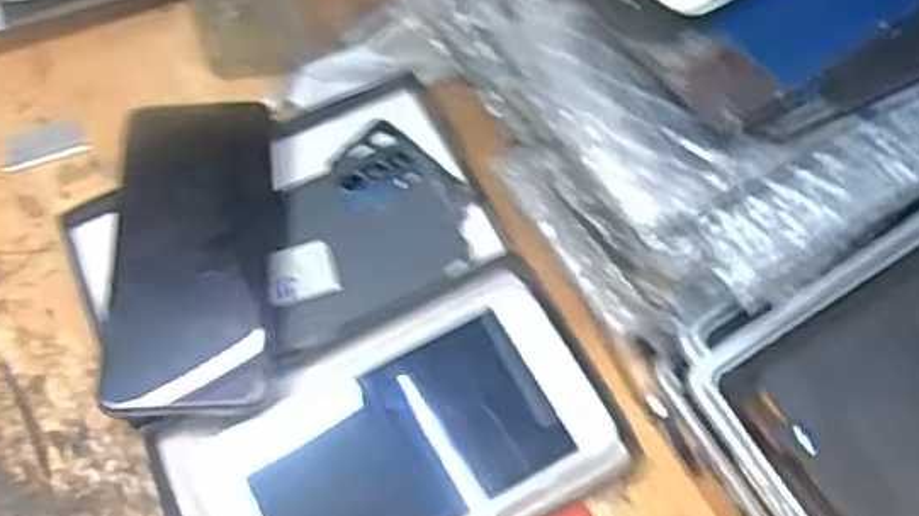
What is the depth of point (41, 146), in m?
0.482
